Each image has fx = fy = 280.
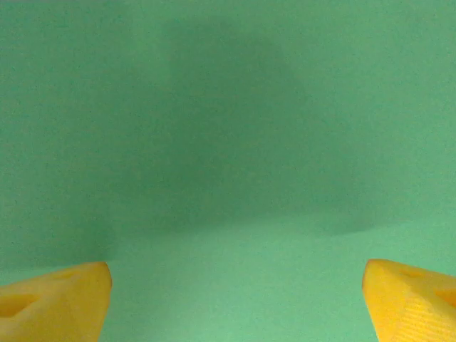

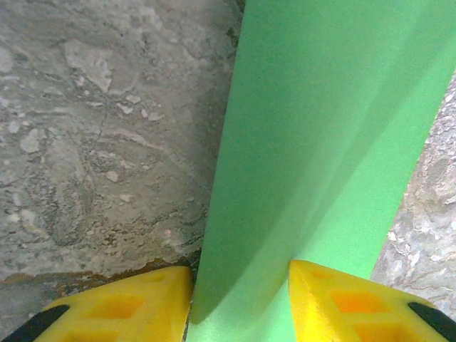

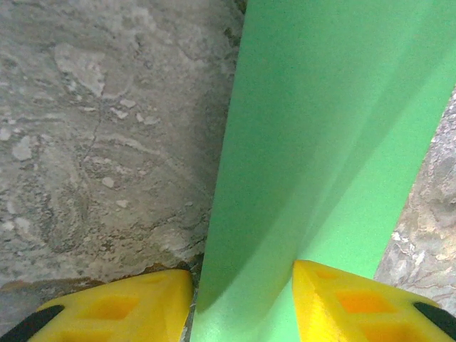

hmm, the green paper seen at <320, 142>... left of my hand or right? Right.
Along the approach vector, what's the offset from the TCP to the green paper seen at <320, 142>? 11 mm.
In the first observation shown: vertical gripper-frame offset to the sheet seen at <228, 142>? Up: 40 mm.
